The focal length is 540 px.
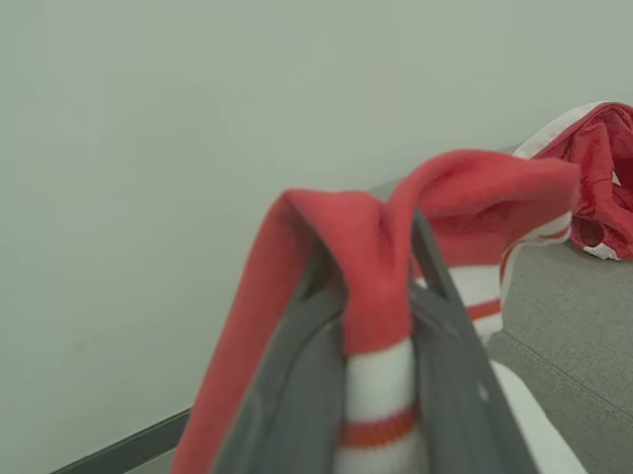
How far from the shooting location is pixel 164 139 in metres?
0.58

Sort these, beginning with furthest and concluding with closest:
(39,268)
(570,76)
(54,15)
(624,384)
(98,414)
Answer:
1. (570,76)
2. (98,414)
3. (39,268)
4. (54,15)
5. (624,384)

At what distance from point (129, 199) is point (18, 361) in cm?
20.5

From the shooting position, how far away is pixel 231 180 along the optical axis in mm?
651

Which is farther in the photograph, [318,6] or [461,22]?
[461,22]

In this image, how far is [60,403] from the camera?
2.115ft

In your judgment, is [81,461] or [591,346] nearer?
[591,346]

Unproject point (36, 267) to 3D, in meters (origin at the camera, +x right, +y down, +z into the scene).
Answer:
(-0.280, 0.030, 0.567)

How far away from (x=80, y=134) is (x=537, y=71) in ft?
2.47

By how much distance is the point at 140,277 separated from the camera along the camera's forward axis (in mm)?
636

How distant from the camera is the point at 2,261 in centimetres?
54.5

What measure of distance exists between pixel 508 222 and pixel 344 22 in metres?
0.57

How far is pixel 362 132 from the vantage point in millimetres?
734

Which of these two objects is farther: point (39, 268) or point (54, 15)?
point (39, 268)

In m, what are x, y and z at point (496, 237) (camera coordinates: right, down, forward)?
(0.049, 0.000, 0.142)

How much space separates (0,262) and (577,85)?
994 mm

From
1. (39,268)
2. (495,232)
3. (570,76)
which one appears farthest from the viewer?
(570,76)

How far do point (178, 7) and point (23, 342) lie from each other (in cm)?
38.3

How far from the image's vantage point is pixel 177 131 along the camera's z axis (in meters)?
0.59

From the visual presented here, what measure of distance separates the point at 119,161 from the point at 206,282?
194mm

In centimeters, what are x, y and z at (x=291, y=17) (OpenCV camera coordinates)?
(-2.8, -25.4, 60.6)

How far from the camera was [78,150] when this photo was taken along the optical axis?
542 millimetres

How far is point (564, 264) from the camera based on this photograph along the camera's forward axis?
0.51 meters
